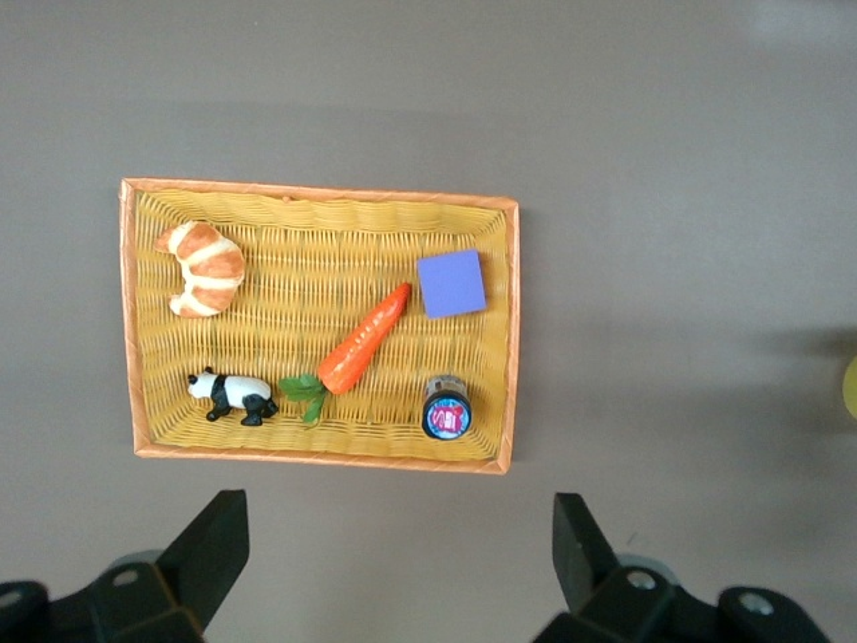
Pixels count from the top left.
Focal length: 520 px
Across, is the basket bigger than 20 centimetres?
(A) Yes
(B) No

A

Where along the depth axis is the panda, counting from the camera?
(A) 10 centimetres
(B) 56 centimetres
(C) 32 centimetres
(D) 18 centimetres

B

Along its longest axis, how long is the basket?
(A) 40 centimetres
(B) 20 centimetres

A

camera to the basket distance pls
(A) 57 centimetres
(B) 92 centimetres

A

